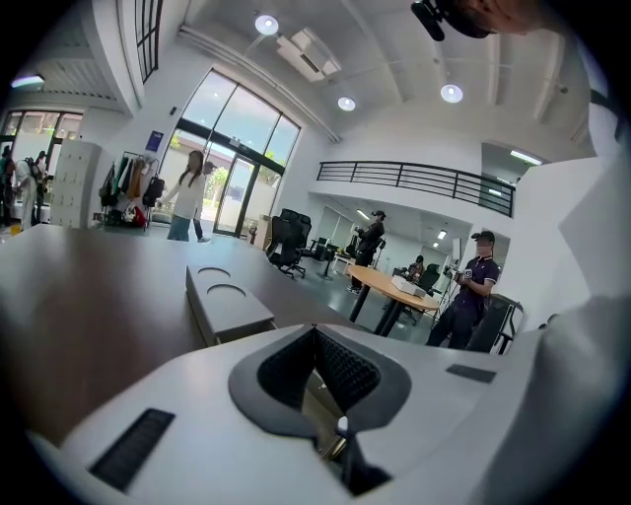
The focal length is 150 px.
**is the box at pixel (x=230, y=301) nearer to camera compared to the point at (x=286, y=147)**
yes

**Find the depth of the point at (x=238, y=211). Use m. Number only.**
4.29

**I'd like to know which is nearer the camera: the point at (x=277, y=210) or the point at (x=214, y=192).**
point at (x=214, y=192)

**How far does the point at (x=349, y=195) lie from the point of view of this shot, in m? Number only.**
4.50

